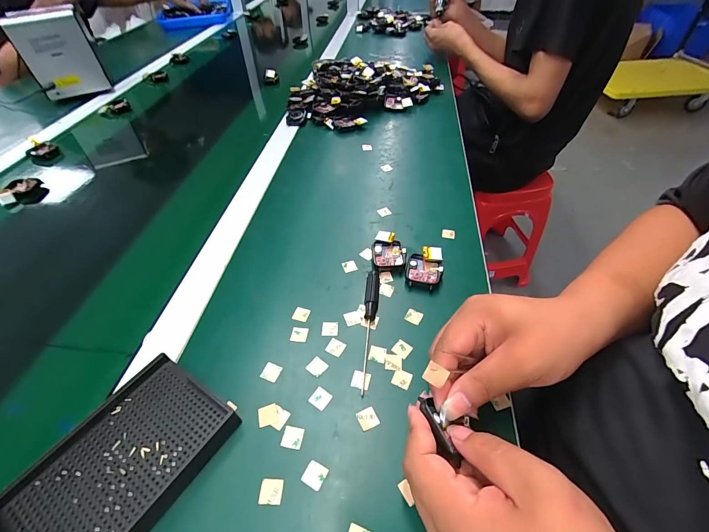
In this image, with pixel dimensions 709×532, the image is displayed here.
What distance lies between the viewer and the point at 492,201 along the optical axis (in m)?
1.02

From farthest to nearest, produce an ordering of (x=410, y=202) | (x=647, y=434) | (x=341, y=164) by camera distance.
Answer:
(x=341, y=164)
(x=410, y=202)
(x=647, y=434)

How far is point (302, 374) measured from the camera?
0.30 meters

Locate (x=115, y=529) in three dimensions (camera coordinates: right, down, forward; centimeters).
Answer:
(-15.4, 16.9, 21.5)

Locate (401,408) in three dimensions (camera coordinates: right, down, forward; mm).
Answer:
(39, 119, 280)

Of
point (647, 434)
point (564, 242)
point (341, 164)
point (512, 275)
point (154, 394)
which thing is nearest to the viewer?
point (647, 434)

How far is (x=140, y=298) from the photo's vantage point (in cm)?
50.5

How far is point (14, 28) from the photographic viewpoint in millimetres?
630

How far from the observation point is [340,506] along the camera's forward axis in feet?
0.77

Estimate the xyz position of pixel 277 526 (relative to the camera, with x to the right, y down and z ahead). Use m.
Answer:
(-0.052, 0.177, 0.227)

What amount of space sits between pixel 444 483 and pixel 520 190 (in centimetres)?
100.1

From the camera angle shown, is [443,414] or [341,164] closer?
[443,414]

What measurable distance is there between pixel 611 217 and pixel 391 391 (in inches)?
83.20

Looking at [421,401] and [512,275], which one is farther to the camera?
[512,275]

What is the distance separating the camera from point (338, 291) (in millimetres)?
366

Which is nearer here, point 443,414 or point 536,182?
point 443,414

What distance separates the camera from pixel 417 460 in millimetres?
202

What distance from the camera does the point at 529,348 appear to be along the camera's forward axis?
230mm

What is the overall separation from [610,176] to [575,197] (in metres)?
0.26

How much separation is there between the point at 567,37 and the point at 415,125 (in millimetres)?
335

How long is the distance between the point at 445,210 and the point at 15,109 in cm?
90.2

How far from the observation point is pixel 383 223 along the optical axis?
1.439 ft

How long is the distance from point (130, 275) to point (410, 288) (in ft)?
1.37
